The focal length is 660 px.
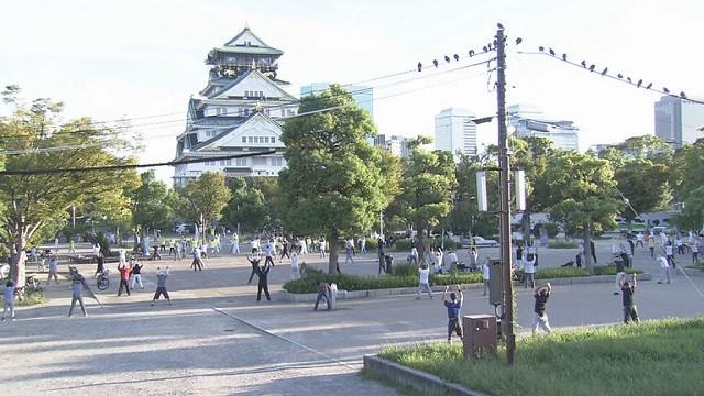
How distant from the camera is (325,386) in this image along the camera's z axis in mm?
10742

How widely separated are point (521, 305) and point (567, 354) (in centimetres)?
1052

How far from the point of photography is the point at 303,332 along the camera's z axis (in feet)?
53.6

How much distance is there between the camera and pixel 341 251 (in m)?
49.4

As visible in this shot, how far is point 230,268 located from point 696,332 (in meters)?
28.1

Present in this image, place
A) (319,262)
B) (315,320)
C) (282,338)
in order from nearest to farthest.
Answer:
1. (282,338)
2. (315,320)
3. (319,262)

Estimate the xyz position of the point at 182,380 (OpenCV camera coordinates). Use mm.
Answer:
(-2968, 3179, 11445)

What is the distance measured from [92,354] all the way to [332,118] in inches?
494

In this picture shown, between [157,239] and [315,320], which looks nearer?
[315,320]

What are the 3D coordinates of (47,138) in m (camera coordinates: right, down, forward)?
(-11.66, -2.30, 25.12)

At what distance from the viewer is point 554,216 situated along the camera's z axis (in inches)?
1132

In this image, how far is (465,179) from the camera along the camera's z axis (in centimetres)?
5250

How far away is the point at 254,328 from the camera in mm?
17297

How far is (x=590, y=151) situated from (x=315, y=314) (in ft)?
88.8

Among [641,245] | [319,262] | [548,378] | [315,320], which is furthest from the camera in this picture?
[641,245]

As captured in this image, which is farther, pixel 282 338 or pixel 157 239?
pixel 157 239

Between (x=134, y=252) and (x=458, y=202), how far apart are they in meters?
26.2

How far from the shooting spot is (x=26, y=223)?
2698 centimetres

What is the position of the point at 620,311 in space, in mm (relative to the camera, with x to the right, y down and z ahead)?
(7758, 3284, 18906)

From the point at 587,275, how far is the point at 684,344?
17580 mm

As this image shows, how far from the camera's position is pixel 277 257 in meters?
44.7

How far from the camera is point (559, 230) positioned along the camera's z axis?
62906mm
